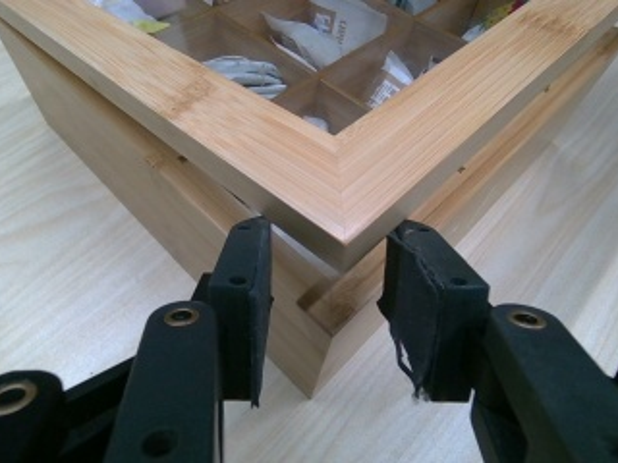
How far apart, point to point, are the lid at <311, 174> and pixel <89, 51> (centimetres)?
9 cm
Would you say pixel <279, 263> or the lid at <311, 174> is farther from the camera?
pixel <279, 263>
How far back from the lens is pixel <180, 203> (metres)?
0.14 m
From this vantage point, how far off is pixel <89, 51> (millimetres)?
127 mm
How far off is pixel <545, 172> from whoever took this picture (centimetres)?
26 cm
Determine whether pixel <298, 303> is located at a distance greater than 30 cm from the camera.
no
